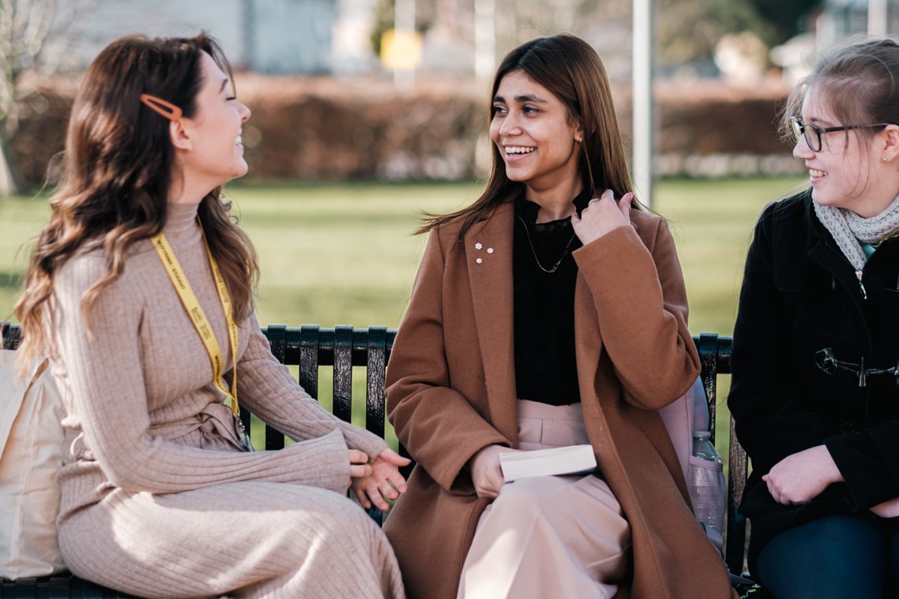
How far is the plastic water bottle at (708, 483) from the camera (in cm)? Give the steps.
Edges: (705, 430), (718, 534)
Real size ≈ 29.8 cm
Size in pixels = √((718 − 705)² + (534 − 430)²) = 105 px
Focal length ≈ 1260 px
Depth = focal length × real size / size in pixels = 1260 × 29.8 / 105 = 357.6 cm
